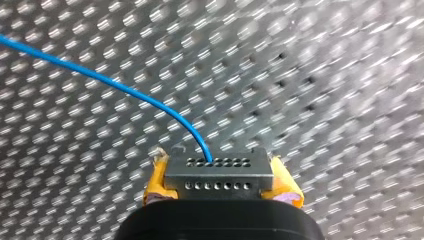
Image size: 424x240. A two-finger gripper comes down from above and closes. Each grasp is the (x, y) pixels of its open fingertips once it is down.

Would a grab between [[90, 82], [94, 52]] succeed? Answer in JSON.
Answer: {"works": true}

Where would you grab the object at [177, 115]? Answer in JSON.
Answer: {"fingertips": [[118, 97], [121, 59]]}

